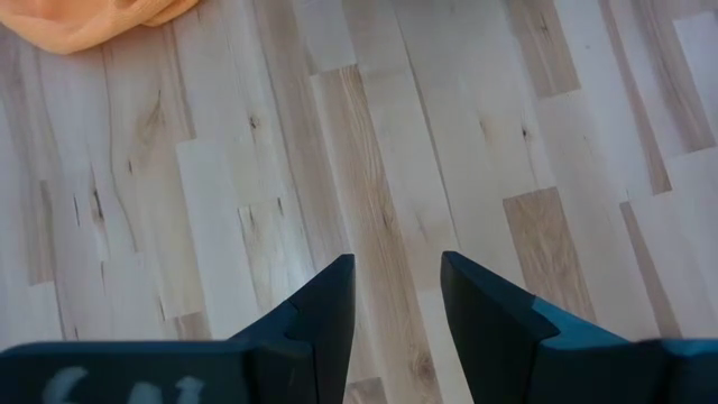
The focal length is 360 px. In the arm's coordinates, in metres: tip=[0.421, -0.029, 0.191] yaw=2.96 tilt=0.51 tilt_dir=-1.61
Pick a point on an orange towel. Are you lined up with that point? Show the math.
Orange towel: at (65, 26)
Going straight down, the gripper lands at: (395, 265)
Offset right in the image ≈ -0.280 m
Offset up in the image ≈ 0.205 m
Image right, in the arm's axes = (cos(yaw), sin(yaw)) = (cos(2.96), sin(2.96)) = (-0.984, 0.181)
Image up, in the arm's axes = (-sin(yaw), cos(yaw)) = (-0.181, -0.984)
Move = offset right × image right + offset up × image up = -0.280 × (-0.984, 0.181) + 0.205 × (-0.181, -0.984) = (0.238, -0.252) m
Target = tip + move = (0.421, -0.029) + (0.238, -0.252) = (0.659, -0.281) m
Length of the move = √(0.238² + (-0.252)²) = 0.347 m
Lined up (within 0.02 m)? 0.347 ≥ 0.02, so no
